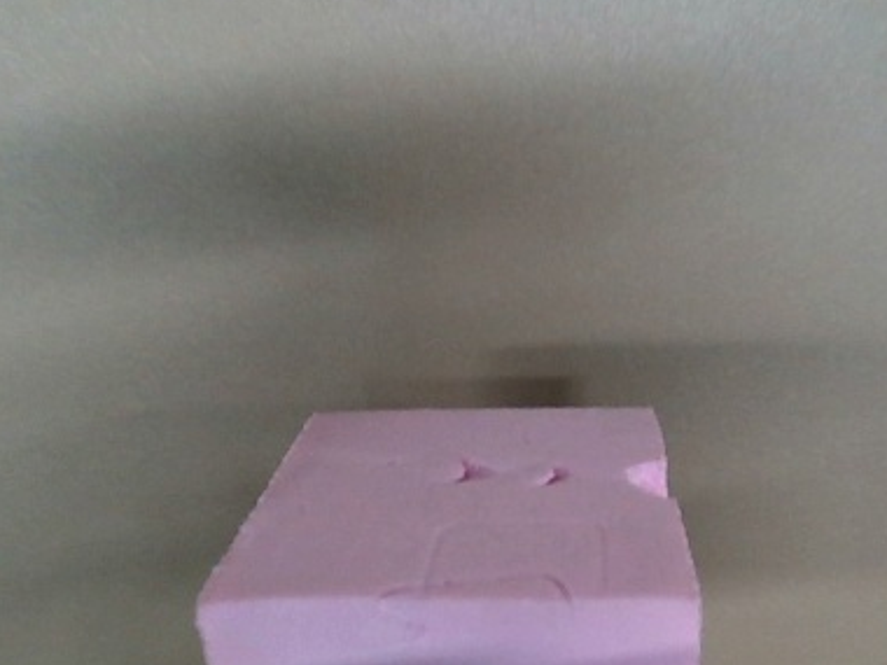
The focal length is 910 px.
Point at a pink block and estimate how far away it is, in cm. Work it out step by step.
Position in the image: (451, 624)
Edge pixels: (208, 662), (699, 662)
Span in the image = 699 − 208 = 491 px
Real span ≈ 5.9 cm
Depth = focal length × real span ÷ span in the image = 910 × 5.9 ÷ 491 = 10.9 cm
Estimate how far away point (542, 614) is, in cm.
10.6
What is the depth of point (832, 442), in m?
0.203
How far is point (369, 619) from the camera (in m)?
0.107
